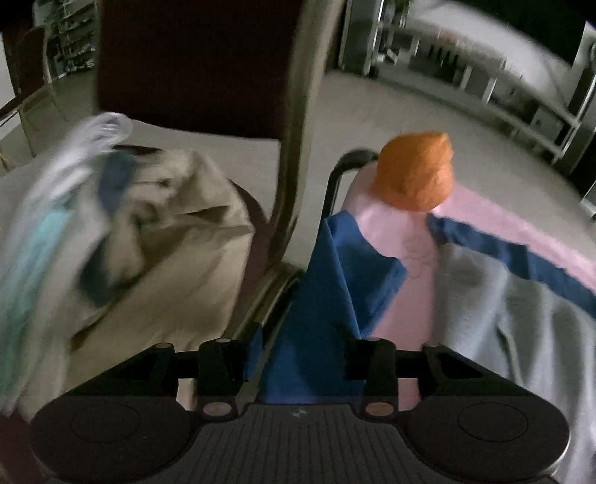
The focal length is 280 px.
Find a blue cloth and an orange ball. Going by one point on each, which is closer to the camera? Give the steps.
Blue cloth: at (294, 367), depth ≈ 19.9 cm
Orange ball: at (414, 170), depth ≈ 26.6 cm
Compare the depths: 19.9 < 26.6
Closer: blue cloth
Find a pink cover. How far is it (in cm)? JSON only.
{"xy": [398, 234], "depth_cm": 29.9}
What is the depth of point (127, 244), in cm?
16.6
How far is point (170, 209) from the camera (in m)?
0.193
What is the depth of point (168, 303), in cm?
16.8
